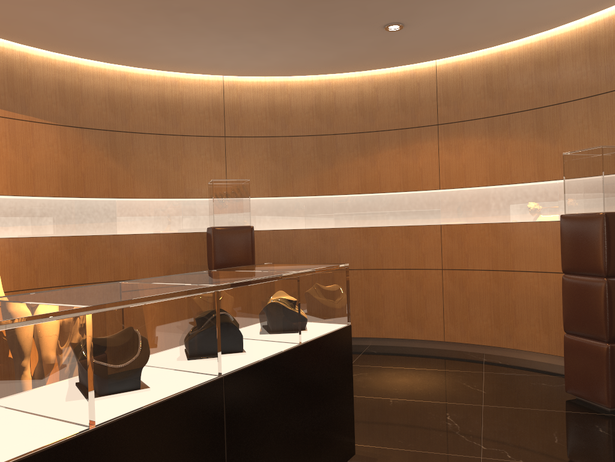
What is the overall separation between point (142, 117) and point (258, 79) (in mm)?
1480

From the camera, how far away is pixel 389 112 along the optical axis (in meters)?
6.38

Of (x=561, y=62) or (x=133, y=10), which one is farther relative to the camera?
(x=561, y=62)

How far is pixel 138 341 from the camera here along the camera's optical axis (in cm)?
180

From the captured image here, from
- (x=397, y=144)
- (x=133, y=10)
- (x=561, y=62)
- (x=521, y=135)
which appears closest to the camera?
(x=133, y=10)

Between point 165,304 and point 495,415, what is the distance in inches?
121

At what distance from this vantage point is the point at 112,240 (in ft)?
19.3

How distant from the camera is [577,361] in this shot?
423 cm

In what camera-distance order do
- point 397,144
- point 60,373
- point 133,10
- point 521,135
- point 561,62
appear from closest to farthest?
point 60,373
point 133,10
point 561,62
point 521,135
point 397,144

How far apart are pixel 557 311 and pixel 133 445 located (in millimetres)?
4688

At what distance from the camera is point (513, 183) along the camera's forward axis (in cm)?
563

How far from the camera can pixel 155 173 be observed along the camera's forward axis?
243 inches

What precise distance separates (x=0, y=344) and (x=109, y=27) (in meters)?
4.13

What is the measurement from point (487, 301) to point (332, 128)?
272 cm

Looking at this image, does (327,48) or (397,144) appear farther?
(397,144)

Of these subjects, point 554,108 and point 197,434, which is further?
point 554,108

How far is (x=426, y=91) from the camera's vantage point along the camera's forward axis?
20.3 feet

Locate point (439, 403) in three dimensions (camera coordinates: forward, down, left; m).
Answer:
(4.32, 1.40, -1.07)

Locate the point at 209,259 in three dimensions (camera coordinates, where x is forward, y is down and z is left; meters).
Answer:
(5.74, 0.31, 1.06)

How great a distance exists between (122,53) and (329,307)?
3.92 meters

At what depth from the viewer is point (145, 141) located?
240 inches

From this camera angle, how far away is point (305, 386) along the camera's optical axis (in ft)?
9.03

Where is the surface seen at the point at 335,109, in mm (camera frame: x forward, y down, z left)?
(6550, -1496, -343)
